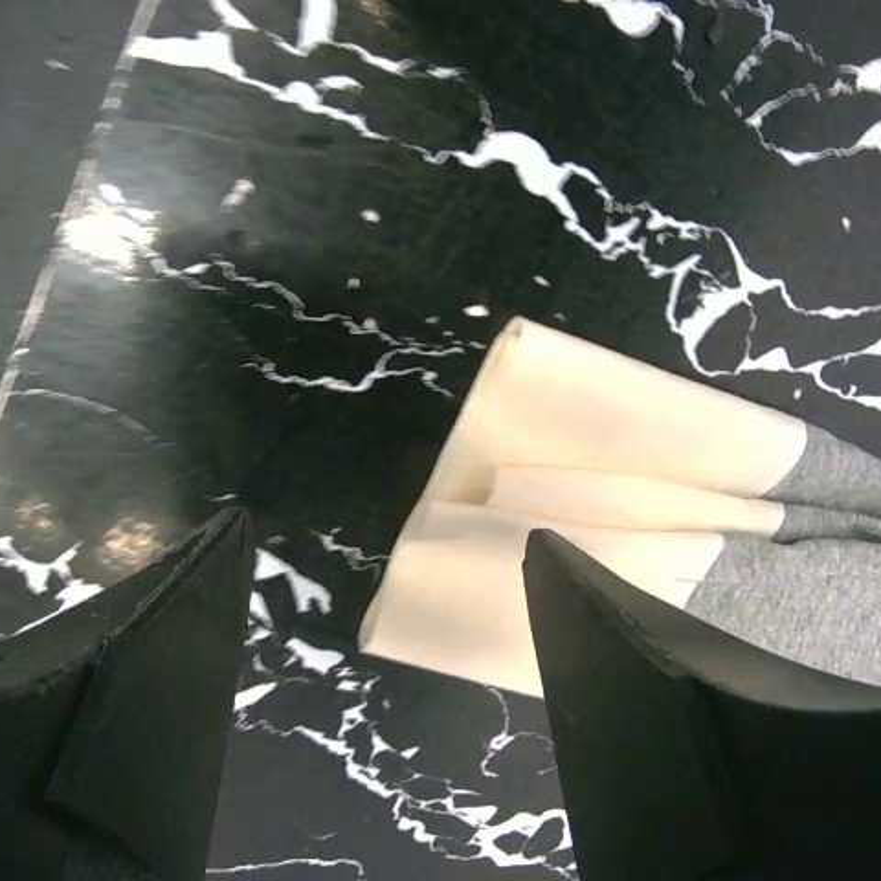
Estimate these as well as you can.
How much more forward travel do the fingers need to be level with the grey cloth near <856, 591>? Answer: 0.7 cm
